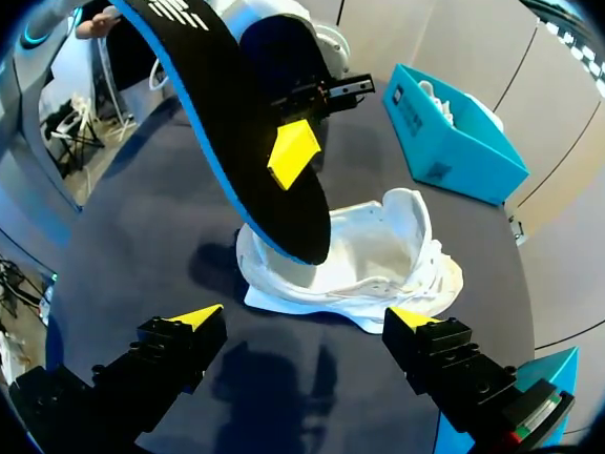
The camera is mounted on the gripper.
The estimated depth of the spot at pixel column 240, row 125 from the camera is 9.4cm.
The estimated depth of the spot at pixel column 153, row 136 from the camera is 37.9cm.
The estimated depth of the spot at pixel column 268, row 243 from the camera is 11.4cm.
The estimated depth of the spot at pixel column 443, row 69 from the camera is 112.2cm.
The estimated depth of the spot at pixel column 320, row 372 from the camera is 21.2cm.
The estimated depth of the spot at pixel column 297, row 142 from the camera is 12.8cm.
